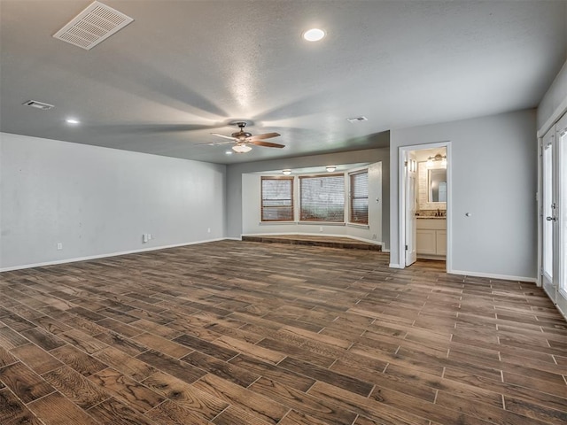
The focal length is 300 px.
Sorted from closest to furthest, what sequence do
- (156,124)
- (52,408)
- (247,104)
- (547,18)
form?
(52,408), (547,18), (247,104), (156,124)

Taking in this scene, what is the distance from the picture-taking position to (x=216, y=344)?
2516mm

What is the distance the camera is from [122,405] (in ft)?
5.76

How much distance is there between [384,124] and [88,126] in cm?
501

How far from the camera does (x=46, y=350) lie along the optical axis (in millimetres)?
2463

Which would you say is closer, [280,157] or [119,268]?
[119,268]

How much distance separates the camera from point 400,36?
2441 millimetres

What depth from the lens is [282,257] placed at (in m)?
6.78

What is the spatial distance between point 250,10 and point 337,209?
27.2 feet

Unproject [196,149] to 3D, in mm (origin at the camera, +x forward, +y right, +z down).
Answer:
(7254, -2097, -1522)

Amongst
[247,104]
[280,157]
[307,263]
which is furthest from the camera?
[280,157]

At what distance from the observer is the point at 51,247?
6102mm

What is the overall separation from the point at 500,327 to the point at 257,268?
12.1 ft

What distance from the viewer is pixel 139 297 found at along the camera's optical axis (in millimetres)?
3828

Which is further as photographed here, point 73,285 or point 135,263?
point 135,263

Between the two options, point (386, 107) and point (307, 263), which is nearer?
point (386, 107)

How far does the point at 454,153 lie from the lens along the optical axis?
4.94 metres

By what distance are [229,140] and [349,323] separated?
12.9 feet

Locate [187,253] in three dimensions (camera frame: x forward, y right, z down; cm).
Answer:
(733, -233, 100)

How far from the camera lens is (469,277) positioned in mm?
4750

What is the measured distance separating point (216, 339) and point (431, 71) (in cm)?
333

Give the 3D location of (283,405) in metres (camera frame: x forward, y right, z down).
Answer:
(1.74, 0.00, 1.11)

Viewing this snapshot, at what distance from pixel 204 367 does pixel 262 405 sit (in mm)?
620
